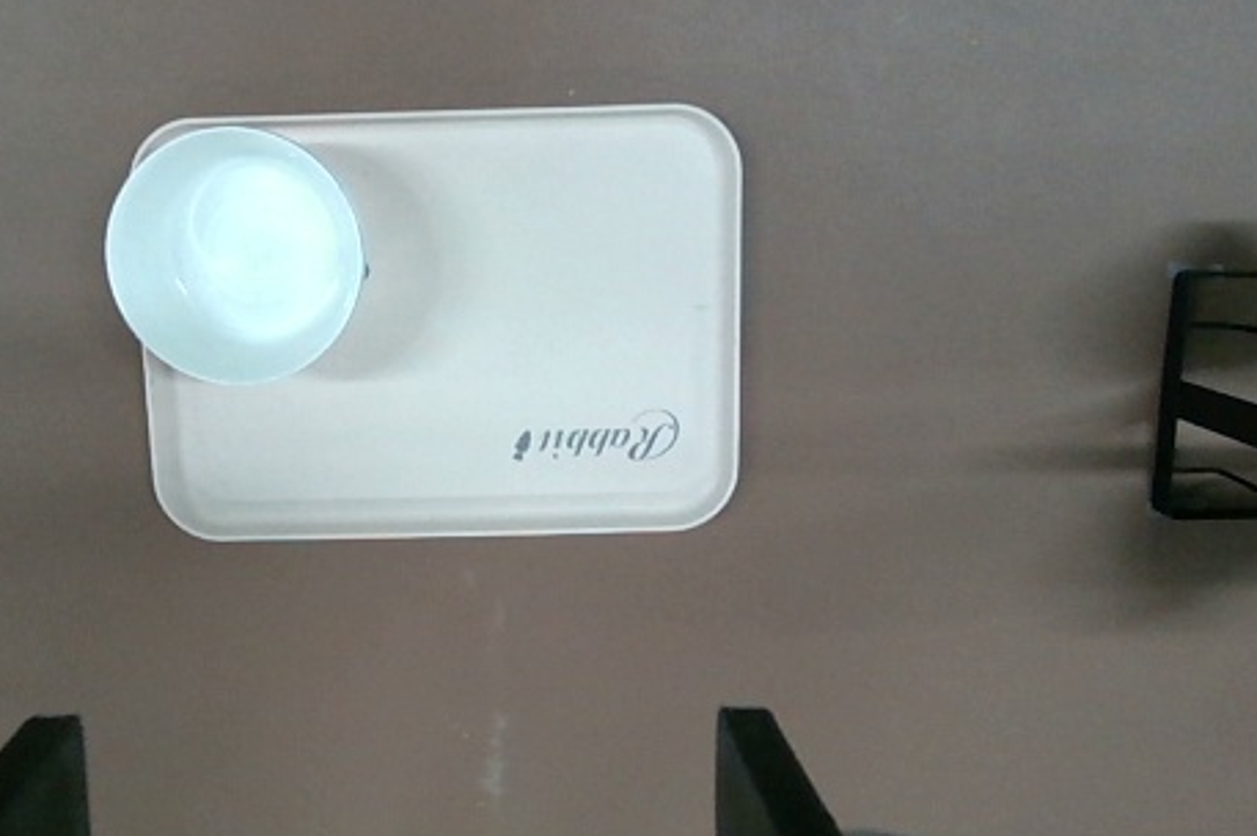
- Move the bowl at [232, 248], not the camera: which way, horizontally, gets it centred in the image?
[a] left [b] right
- b
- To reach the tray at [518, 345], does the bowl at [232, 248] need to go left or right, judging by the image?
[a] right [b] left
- a
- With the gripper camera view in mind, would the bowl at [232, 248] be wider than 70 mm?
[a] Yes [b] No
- a
